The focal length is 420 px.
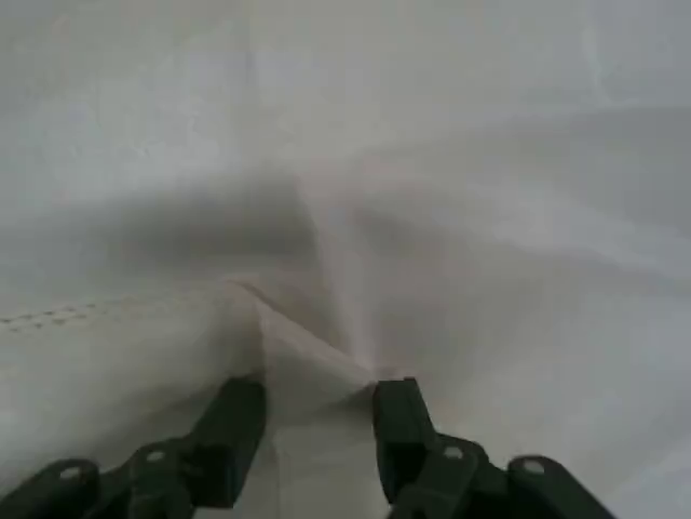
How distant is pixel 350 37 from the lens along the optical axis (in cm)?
15.4

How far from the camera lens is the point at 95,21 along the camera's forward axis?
0.436 feet

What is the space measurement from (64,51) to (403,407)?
0.154 m

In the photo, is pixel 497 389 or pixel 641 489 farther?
pixel 641 489

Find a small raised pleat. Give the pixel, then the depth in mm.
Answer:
[313, 340], 167 mm

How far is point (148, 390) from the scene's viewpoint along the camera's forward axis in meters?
0.155

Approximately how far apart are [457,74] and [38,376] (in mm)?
192

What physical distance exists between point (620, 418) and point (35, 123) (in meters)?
0.291

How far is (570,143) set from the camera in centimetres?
18.7

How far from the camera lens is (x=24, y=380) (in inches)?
5.63

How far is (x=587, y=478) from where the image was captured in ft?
0.731

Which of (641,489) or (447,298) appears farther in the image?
(641,489)

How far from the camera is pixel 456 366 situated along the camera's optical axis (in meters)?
0.189

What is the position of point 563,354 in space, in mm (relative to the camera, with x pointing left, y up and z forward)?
(-105, -44, 204)

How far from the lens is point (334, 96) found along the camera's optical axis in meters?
0.156

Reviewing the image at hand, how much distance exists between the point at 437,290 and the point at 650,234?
0.119m

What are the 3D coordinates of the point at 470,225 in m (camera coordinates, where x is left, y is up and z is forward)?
(-0.052, 0.017, 0.180)

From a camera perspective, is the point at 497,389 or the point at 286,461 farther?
the point at 497,389
